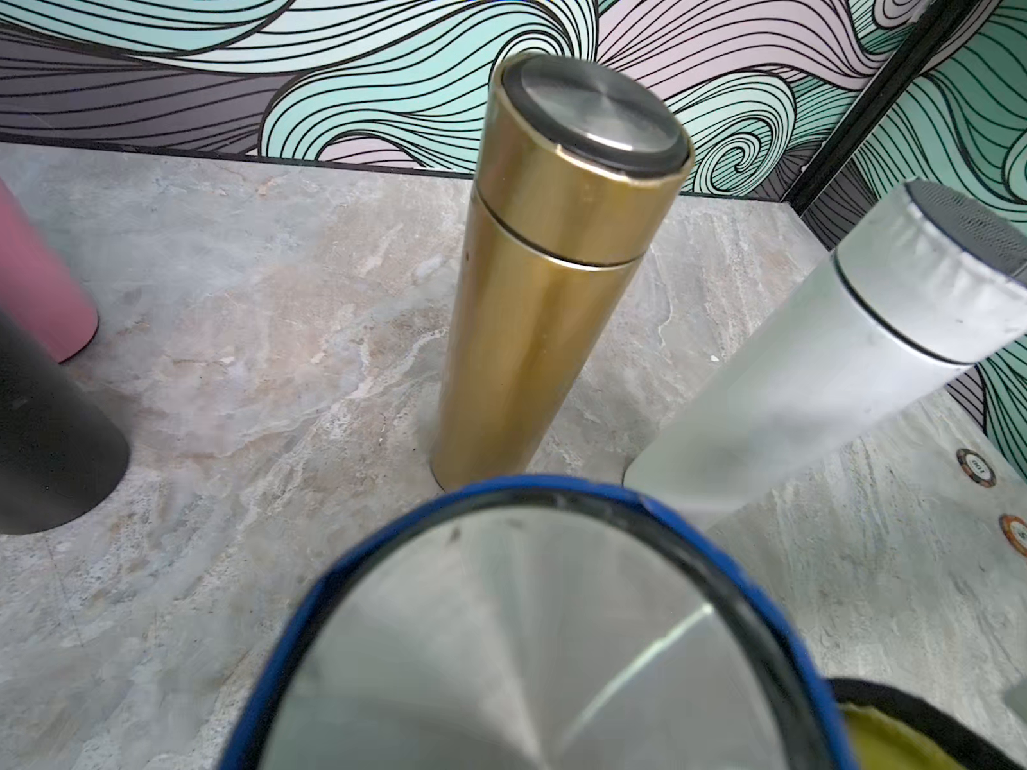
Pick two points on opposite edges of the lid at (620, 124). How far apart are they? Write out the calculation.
Actual span ~ 5.7 cm
Edges: (507, 68), (687, 158)
Span in pixels = sqrt((687 - 507)**2 + (158 - 68)**2) = 201 px
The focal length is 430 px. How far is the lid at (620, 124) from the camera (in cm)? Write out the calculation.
Distance = focal length * actual span / span in pixels = 430 * 5.7 / 201 = 12.2 cm
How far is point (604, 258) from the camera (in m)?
0.13
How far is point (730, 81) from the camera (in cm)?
52.7
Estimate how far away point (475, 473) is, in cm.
24.7
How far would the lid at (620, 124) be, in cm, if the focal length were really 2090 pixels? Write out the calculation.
Distance = focal length * actual span / span in pixels = 2090 * 5.7 / 201 = 59.3 cm
